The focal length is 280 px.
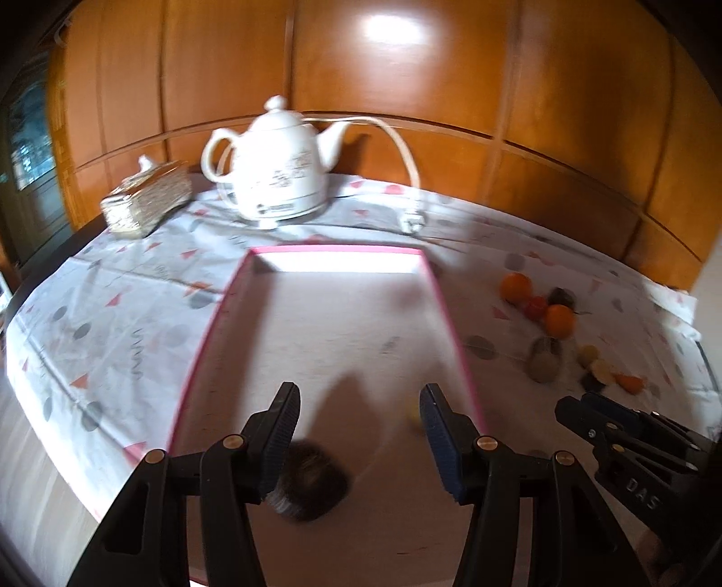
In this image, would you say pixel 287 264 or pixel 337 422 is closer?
pixel 337 422

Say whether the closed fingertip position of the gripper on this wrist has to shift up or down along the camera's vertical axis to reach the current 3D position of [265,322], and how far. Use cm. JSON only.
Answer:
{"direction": "up", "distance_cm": 2.8}

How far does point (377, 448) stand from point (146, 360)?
214mm

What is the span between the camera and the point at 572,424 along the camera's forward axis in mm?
122

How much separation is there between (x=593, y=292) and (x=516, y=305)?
0.191m

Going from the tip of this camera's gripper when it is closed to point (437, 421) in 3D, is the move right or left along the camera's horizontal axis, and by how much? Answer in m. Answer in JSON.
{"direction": "right", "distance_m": 0.028}

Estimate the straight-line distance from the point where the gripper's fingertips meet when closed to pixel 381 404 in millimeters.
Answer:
65

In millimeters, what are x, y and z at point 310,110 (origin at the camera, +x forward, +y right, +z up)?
(407, -89, 379)

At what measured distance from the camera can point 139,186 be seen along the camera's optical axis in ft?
1.090

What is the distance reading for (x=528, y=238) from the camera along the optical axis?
0.413m

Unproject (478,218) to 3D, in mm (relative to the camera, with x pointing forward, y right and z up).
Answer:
(441, 214, 172)

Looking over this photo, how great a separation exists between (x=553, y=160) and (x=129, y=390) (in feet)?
2.212

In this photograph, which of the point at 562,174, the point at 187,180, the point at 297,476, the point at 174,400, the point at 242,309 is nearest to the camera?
the point at 297,476

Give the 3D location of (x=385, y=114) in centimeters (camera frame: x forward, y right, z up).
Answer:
(38.9, 4.6, 35.0)

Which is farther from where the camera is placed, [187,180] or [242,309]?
[187,180]

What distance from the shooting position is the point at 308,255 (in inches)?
11.28

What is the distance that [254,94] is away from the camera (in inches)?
15.45

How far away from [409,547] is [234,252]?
1.145ft

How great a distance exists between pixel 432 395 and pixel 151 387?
217mm

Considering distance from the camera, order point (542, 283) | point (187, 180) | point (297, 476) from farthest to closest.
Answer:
point (187, 180) → point (542, 283) → point (297, 476)

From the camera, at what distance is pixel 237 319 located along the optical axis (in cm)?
23.8

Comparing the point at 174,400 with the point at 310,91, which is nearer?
the point at 174,400

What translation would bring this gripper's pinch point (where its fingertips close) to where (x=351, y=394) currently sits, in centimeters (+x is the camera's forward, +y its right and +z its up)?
(6.2, -0.5, -2.1)

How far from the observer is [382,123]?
1.146 feet

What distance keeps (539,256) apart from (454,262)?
0.637 ft

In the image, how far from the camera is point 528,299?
0.904ft

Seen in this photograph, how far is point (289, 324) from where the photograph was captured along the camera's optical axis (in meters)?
0.237
